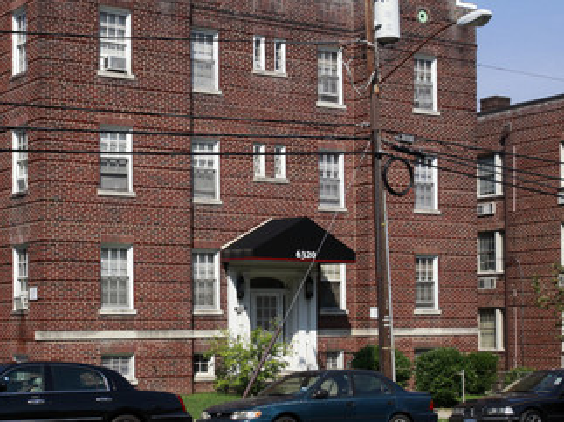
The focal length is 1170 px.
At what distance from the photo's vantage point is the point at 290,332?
31460 mm

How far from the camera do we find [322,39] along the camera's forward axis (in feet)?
106

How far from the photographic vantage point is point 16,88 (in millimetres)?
28711

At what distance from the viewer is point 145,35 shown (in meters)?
28.9

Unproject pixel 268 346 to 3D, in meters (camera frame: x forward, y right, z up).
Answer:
(28.70, -0.35, -3.29)

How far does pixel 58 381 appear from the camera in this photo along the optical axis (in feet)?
57.0

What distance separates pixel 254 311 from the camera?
3106cm

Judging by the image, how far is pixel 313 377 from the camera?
68.1 feet

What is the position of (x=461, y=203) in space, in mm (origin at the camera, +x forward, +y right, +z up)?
(35193, 5283, 237)

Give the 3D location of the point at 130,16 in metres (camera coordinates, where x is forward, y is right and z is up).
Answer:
(28.81, -3.75, 4.83)

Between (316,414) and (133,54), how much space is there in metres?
12.2

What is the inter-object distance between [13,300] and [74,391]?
38.0 ft

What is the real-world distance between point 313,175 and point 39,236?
840 cm

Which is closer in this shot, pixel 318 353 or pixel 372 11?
pixel 372 11

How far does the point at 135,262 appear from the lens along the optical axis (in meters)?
28.6

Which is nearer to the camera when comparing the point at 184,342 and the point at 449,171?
the point at 184,342

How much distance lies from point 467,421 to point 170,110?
10.9 m

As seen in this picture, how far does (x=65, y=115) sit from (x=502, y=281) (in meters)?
20.5

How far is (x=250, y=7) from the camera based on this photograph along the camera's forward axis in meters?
31.1

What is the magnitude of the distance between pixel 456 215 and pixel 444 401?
6295 mm

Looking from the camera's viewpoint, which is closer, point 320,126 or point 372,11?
point 372,11
